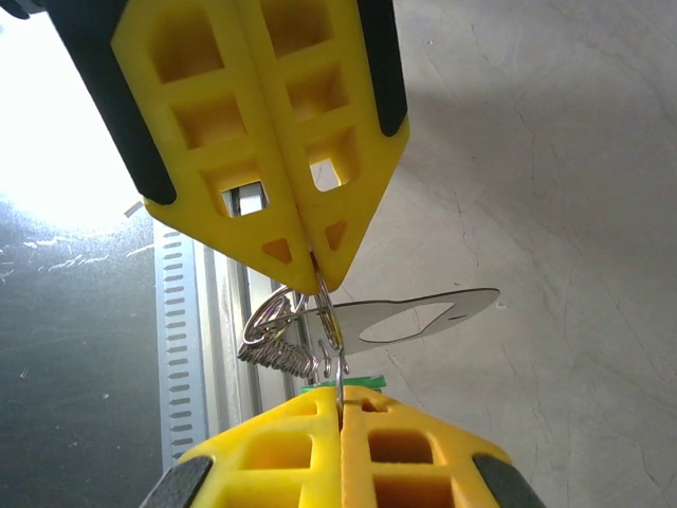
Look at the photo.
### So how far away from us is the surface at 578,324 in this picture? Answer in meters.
It's roughly 0.336 meters from the lens.

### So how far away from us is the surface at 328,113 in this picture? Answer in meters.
It's roughly 0.074 meters from the lens.

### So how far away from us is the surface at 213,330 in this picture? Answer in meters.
It's roughly 0.369 meters from the lens.

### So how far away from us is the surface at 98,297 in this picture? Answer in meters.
It's roughly 0.388 meters from the lens.

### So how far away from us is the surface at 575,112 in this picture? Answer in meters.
It's roughly 0.384 meters from the lens.

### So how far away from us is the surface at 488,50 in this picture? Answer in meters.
It's roughly 0.412 meters from the lens.

